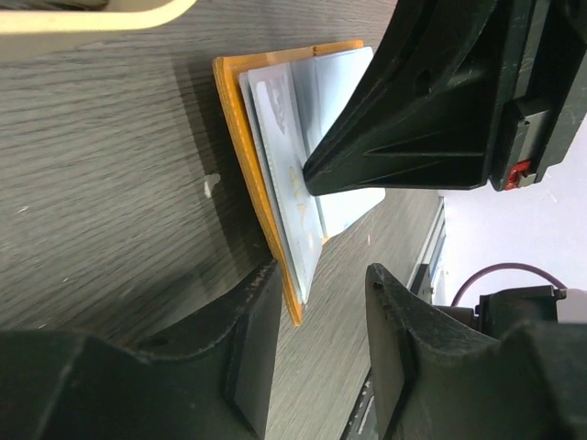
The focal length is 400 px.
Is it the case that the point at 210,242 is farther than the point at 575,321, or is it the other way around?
the point at 575,321

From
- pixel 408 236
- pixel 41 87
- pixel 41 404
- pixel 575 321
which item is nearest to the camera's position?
pixel 41 404

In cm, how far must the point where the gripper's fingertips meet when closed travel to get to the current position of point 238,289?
4.4

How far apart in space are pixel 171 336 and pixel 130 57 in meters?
0.082

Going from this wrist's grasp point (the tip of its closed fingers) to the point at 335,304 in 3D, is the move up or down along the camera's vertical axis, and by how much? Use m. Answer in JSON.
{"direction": "down", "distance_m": 0.034}

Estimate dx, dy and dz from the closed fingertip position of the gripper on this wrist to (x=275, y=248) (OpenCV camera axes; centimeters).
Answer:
(-1.8, -0.7, 1.1)

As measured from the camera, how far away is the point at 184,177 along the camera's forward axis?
135mm

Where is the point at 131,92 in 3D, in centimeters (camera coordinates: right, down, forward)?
(-4.6, -3.6, 11.7)

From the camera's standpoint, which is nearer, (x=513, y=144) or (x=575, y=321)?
(x=513, y=144)

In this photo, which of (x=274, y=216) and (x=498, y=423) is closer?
(x=498, y=423)

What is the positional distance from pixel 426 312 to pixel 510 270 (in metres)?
0.648

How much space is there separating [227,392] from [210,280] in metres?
0.077

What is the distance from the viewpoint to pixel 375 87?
150mm

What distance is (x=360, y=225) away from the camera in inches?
11.46

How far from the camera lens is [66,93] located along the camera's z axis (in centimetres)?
10.1

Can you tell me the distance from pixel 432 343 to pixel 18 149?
9.5 cm

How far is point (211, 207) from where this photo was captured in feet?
0.481

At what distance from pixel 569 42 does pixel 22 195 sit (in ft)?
0.486

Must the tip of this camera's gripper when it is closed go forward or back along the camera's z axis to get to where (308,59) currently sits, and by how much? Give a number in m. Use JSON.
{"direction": "forward", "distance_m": 0.039}

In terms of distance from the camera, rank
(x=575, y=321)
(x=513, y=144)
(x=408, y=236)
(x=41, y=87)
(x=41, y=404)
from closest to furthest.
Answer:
(x=41, y=404), (x=41, y=87), (x=513, y=144), (x=575, y=321), (x=408, y=236)

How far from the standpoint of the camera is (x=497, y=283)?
2.169 ft

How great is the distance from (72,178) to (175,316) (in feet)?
0.175

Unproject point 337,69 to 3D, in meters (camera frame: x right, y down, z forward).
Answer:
(0.025, -0.082, 0.215)

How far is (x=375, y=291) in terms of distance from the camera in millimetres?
110

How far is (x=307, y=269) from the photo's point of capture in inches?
7.15

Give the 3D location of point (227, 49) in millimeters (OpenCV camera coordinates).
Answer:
(-25, -65, 154)

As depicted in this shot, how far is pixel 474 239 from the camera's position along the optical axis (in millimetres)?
660
